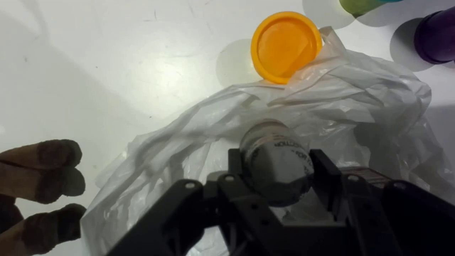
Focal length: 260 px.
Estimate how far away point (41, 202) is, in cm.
22.0
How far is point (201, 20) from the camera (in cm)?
23.8
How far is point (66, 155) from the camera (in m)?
0.236
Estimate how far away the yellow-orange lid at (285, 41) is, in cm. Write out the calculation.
Physical size ≈ 5.0 cm
Opposite edges: (255, 69), (310, 20)
Apparent size = sqrt((310 - 255)^2 + (69 - 20)^2) = 74 px
Distance = focal length * physical size / apparent size = 260 * 5.0 / 74 = 17.6 cm
